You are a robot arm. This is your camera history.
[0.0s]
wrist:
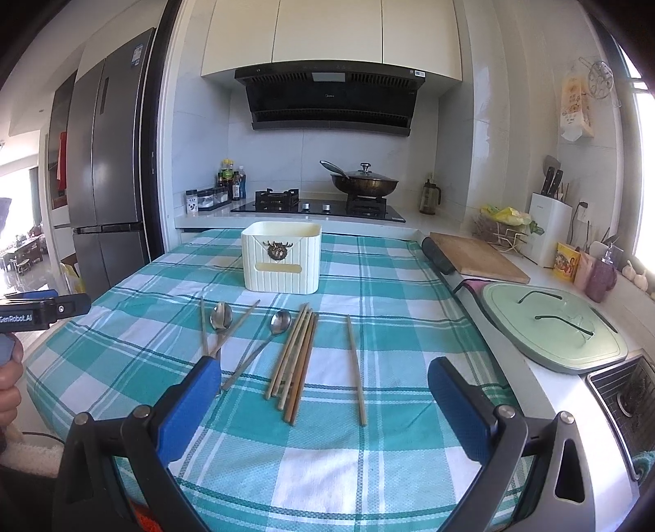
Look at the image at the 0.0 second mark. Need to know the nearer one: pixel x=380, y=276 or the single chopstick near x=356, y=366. single chopstick near x=356, y=366
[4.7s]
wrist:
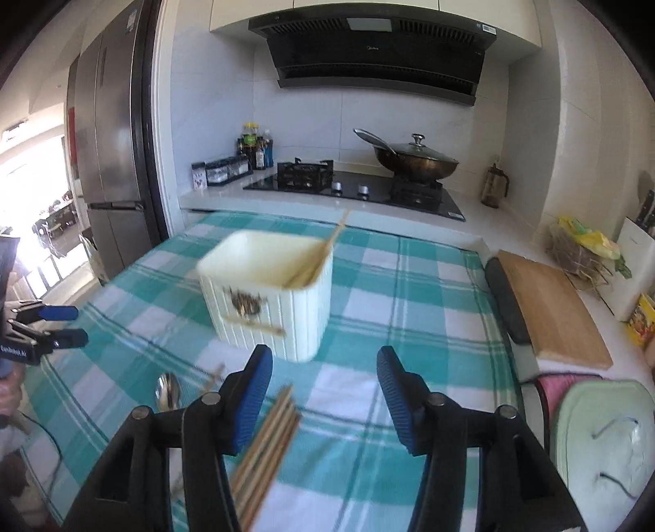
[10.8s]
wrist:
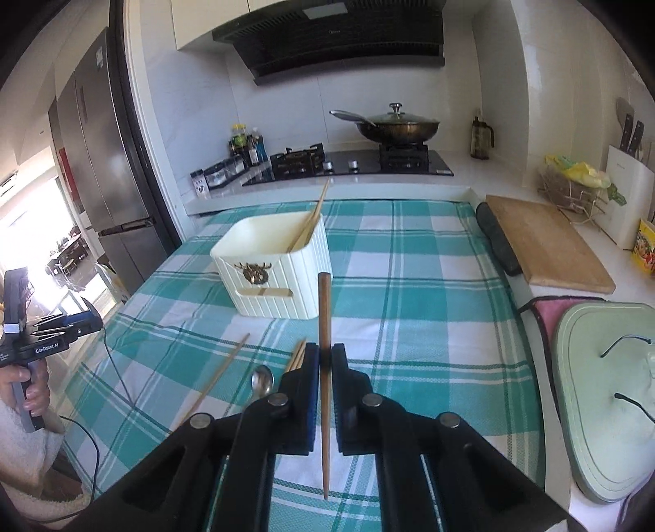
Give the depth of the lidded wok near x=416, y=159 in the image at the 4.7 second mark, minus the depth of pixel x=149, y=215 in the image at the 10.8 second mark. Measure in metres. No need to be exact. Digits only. -0.21
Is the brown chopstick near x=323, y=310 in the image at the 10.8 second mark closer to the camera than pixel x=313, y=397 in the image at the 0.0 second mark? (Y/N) Y.
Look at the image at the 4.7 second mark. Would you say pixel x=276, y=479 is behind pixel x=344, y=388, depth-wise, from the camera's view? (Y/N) N.
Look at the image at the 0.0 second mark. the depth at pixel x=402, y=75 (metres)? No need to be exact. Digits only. 0.79
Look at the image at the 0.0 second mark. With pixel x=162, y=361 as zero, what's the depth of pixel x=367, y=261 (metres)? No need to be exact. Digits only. 0.40
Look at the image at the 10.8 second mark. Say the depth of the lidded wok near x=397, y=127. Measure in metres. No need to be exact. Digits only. 0.68
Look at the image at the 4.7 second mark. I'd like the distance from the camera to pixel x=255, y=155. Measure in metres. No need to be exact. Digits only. 1.09
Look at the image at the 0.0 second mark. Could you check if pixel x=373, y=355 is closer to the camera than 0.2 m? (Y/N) N.
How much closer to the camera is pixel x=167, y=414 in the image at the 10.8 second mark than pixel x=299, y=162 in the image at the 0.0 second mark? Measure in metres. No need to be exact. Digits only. 1.07
